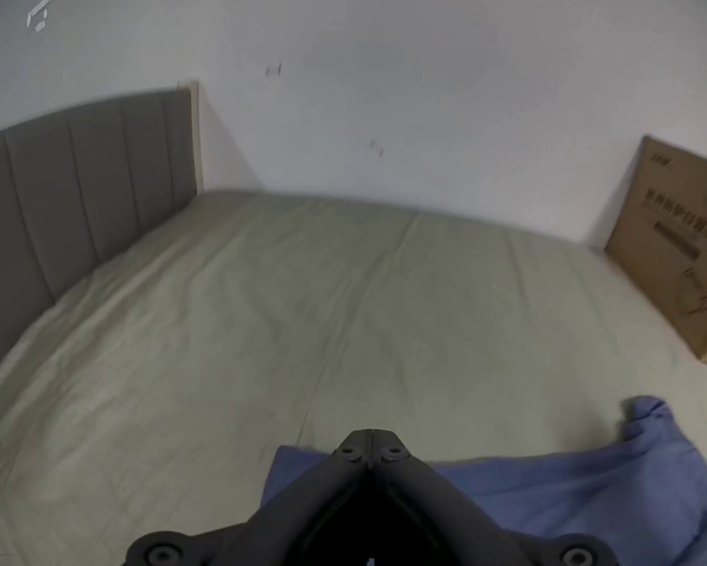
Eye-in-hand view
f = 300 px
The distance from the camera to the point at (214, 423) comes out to 28.1 centimeters.
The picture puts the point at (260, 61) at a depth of 73.3 centimeters.
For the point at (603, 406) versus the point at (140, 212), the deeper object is the point at (140, 212).
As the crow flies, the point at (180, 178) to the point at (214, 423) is 79.4 centimeters.
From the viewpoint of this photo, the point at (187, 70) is 74.4 centimeters away.
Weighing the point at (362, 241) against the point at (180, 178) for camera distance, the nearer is the point at (362, 241).
